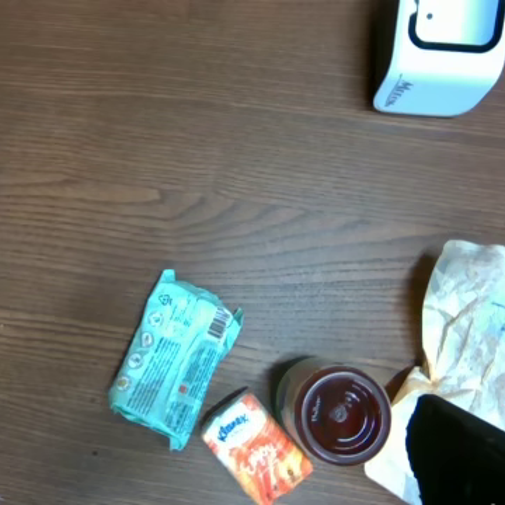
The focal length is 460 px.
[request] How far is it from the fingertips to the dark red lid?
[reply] about 23.5 centimeters
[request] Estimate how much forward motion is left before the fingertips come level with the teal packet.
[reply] about 23.0 centimeters
